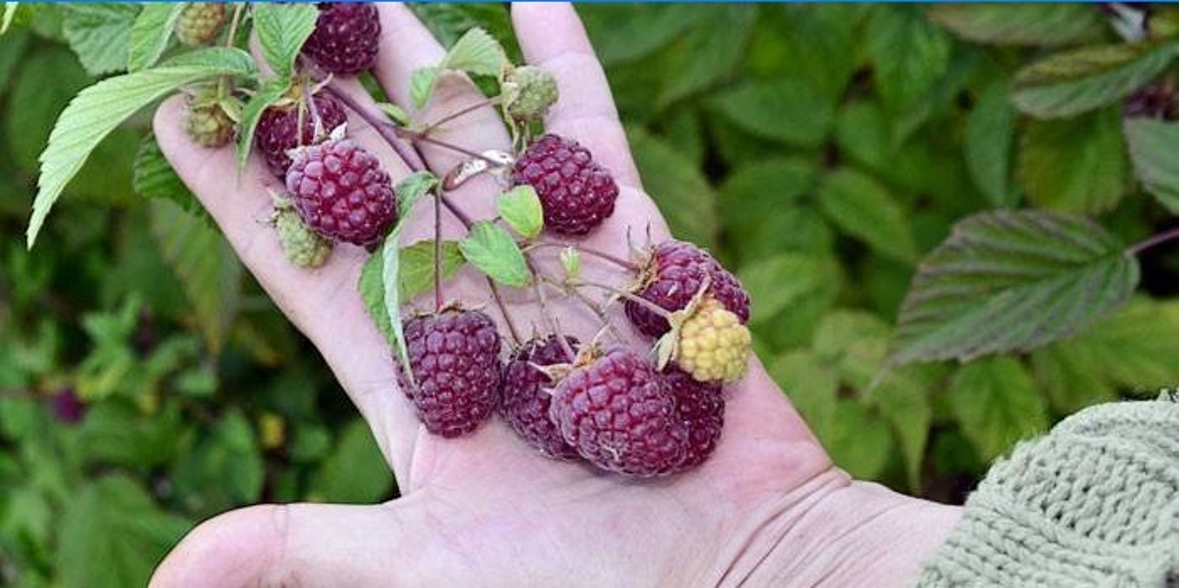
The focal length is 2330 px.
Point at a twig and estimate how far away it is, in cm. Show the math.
Position in the image: (588, 251)
Endpoints: (533, 243), (640, 268)
Size in the image = √((640 - 533)² + (268 - 243)²) = 110 px
Physical size ≈ 2.2 cm
Depth = focal length × physical size / size in the image = 2330 × 2.2 / 110 = 46.6 cm
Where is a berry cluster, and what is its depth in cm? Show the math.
Position in the image: (469, 342)
Endpoints: (181, 19), (716, 438)
Size in the image = √((716 - 181)² + (438 - 19)²) = 680 px
Physical size ≈ 13.4 cm
Depth = focal length × physical size / size in the image = 2330 × 13.4 / 680 = 45.9 cm
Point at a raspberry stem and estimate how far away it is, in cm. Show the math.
Position in the image: (416, 167)
Endpoints: (309, 63), (517, 342)
Size in the image = √((517 - 309)² + (342 - 63)²) = 348 px
Physical size ≈ 7.5 cm
Depth = focal length × physical size / size in the image = 2330 × 7.5 / 348 = 50.2 cm
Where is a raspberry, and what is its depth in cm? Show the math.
Position in the image: (620, 415)
Endpoints: (568, 376), (682, 460)
Size in the image = √((682 - 568)² + (460 - 376)²) = 142 px
Physical size ≈ 2.7 cm
Depth = focal length × physical size / size in the image = 2330 × 2.7 / 142 = 44.3 cm
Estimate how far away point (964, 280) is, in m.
0.54
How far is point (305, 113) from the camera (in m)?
0.48
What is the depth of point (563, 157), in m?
0.48
